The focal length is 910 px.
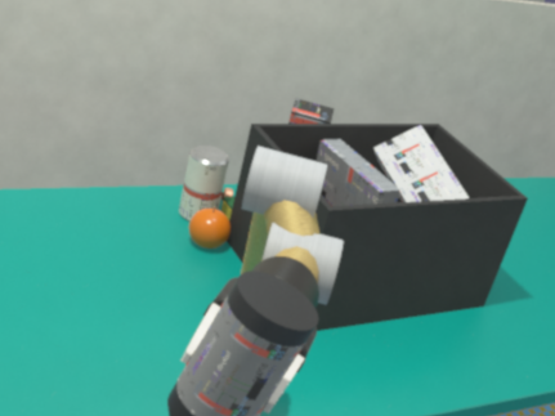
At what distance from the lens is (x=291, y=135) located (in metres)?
1.48

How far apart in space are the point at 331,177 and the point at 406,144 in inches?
5.31

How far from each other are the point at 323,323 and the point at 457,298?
26.0 centimetres

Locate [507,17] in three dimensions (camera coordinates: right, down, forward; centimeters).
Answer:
(57.3, -47.6, 223.4)

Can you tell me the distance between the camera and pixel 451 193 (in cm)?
140.3

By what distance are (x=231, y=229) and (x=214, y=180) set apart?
0.09 meters

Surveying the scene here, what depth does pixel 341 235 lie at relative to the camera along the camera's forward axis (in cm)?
129.5

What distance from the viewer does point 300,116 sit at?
1.61m

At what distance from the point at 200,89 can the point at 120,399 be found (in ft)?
3.14

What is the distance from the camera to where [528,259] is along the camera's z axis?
5.677 ft

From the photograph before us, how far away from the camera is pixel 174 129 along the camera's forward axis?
201.4 centimetres

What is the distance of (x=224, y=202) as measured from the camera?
5.310 ft

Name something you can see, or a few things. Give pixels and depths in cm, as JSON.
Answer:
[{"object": "box", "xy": [352, 178], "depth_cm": 141.6}, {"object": "bottle", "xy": [236, 368], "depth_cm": 61.8}, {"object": "can", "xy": [204, 180], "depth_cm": 153.3}]

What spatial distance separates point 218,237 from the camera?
1.49 meters

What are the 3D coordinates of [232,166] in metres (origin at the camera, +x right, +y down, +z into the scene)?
(-0.104, -0.096, 2.133)
